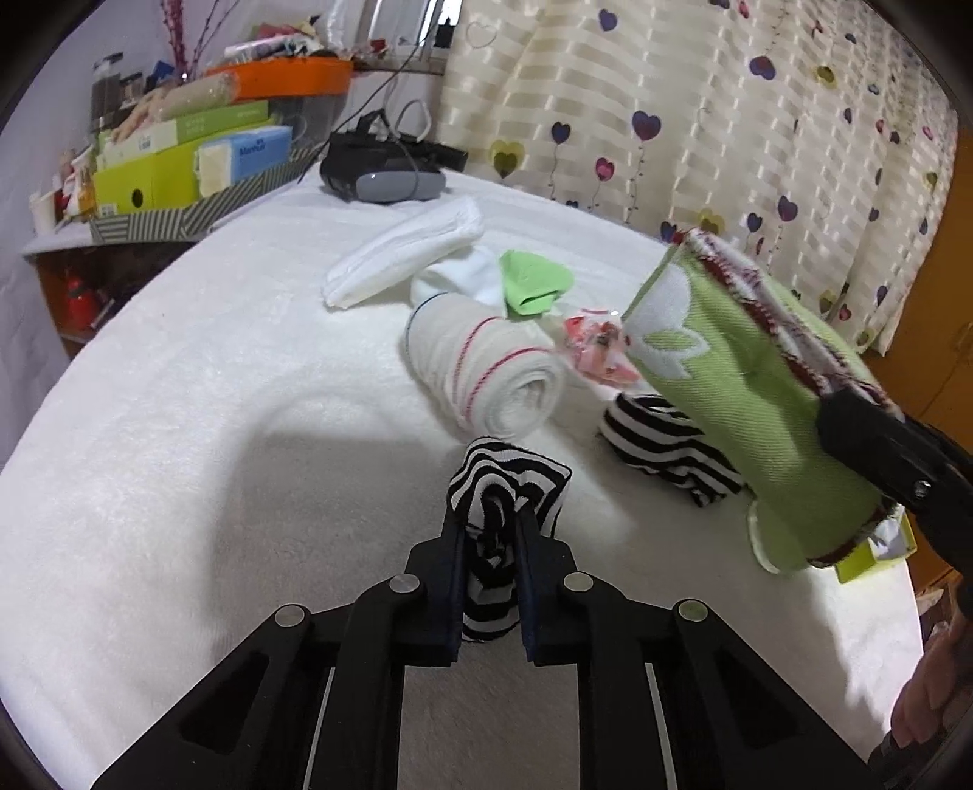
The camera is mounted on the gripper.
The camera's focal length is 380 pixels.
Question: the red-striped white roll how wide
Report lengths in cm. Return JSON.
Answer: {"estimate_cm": 5}

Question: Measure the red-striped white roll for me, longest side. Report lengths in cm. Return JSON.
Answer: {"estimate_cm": 7}

